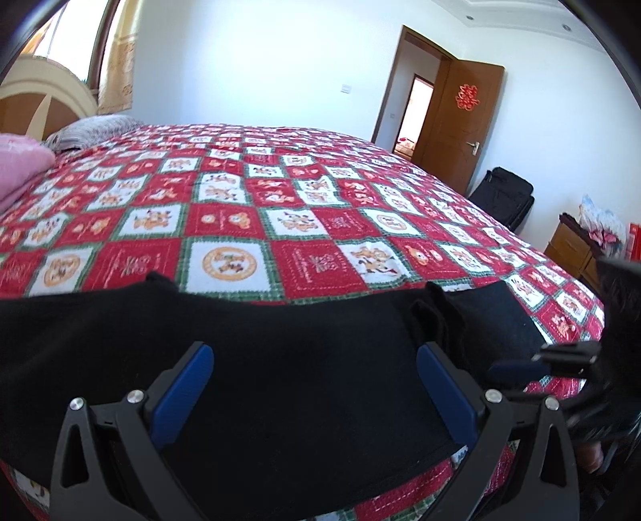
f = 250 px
front-most of the black pants at (280, 360), the door at (460, 120): black pants
the spot at (354, 146)-the spot at (420, 160) closer to camera: spot at (354, 146)
camera distance difference the spot at (284, 328) vs the spot at (433, 390) (cm): 7.3
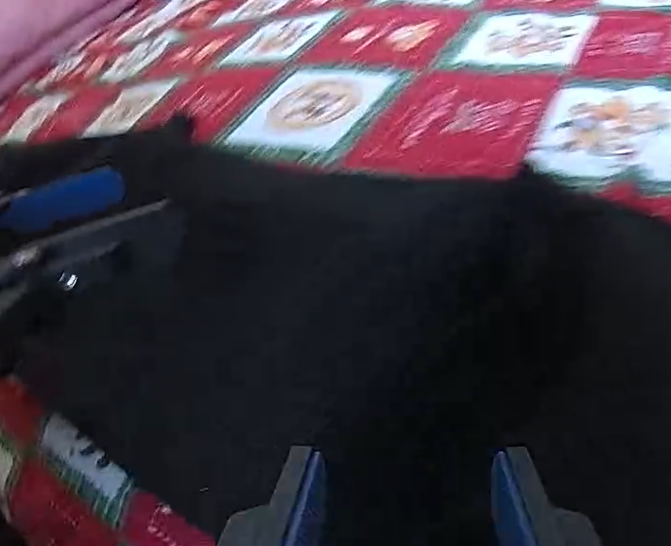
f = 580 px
front-most of the spot at (307, 507), the spot at (112, 389): spot at (307, 507)
the spot at (659, 450)-the spot at (162, 137) closer to camera: spot at (659, 450)
camera distance difference the spot at (233, 203) vs the spot at (546, 450) (cm): 11.5
